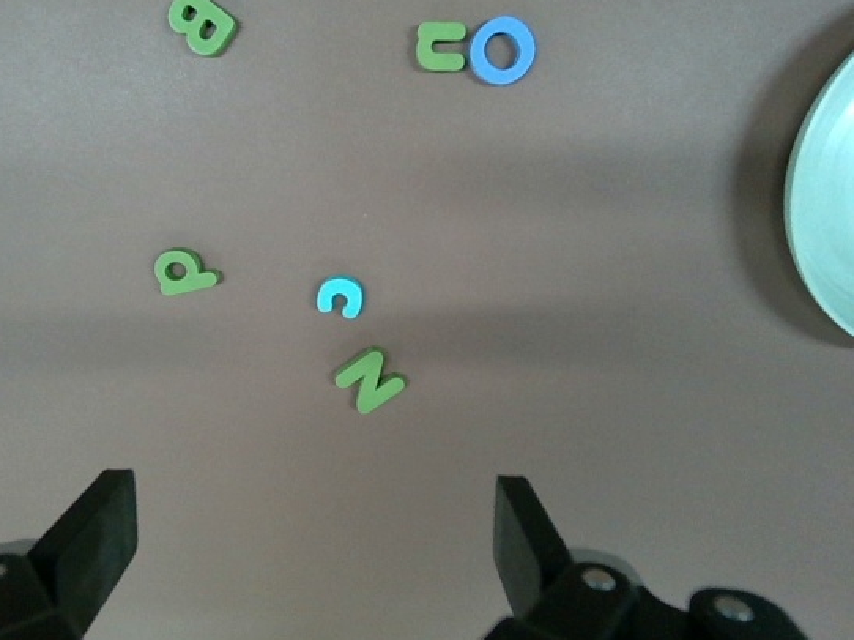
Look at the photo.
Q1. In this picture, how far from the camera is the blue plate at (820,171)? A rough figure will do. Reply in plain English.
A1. Looks like 332 mm.

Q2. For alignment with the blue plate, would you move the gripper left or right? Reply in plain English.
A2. Going by the photo, right.

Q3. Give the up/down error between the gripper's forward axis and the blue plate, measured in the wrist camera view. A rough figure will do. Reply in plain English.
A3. Offset is 103 mm up.

